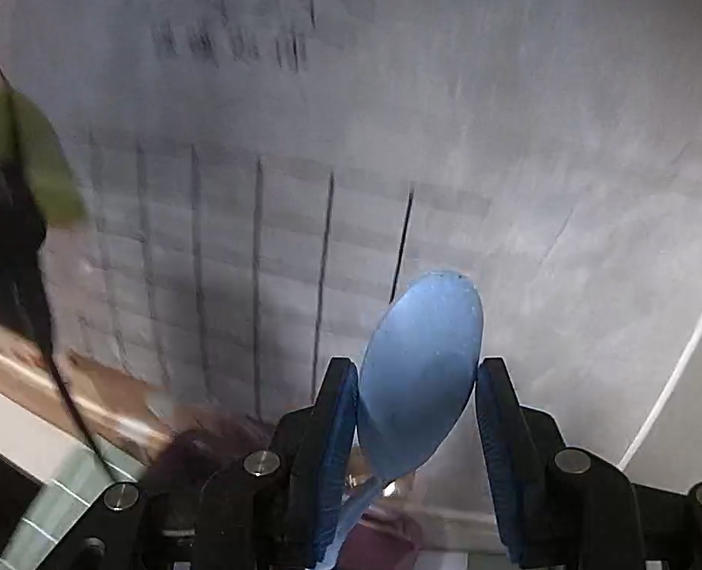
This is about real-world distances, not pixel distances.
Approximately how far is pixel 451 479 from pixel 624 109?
0.910 ft

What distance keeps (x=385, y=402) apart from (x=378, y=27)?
16.7cm

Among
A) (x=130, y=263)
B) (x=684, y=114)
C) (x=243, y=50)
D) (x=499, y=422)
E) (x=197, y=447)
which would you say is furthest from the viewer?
(x=197, y=447)

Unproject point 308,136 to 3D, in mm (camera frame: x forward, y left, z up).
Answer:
(233, 23, 74)

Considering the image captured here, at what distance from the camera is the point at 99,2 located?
0.221 m

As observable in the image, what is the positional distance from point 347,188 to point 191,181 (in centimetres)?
9.4

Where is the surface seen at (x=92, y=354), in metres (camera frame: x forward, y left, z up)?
(0.368, 0.225, -0.063)

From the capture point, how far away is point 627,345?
0.245m

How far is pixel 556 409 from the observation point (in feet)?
0.914

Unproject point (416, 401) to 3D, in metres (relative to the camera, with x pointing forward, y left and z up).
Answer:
(0.128, -0.018, -0.032)

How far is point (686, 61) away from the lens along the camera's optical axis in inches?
6.51

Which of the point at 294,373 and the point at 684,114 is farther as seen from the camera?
the point at 294,373

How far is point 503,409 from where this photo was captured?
100 mm

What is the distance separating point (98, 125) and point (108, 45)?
51 millimetres

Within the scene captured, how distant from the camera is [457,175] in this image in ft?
0.735

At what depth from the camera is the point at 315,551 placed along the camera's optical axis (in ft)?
0.245

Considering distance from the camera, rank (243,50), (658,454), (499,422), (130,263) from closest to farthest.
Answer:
1. (499,422)
2. (243,50)
3. (658,454)
4. (130,263)

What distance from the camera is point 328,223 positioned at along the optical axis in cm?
25.4

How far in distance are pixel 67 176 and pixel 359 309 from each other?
0.222m

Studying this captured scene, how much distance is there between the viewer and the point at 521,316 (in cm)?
25.3

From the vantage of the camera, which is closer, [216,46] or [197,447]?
[216,46]

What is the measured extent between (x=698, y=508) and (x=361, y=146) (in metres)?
0.208

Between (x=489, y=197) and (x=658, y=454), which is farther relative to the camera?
(x=658, y=454)
